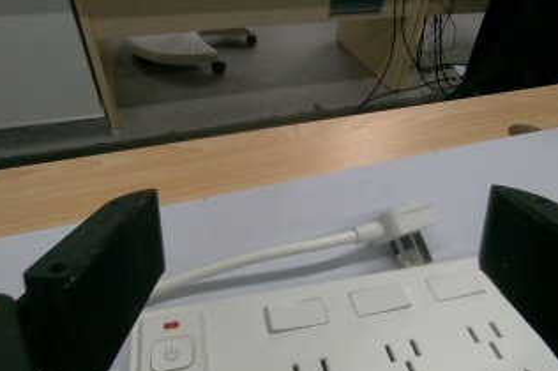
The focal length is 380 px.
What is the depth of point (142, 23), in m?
1.222
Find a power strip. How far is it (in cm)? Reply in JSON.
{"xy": [408, 331], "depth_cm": 18.3}
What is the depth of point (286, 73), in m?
1.818
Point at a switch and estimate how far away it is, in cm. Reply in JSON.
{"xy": [302, 313], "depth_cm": 18.5}
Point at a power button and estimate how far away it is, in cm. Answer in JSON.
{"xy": [172, 355], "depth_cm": 16.5}
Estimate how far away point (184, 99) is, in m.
1.592
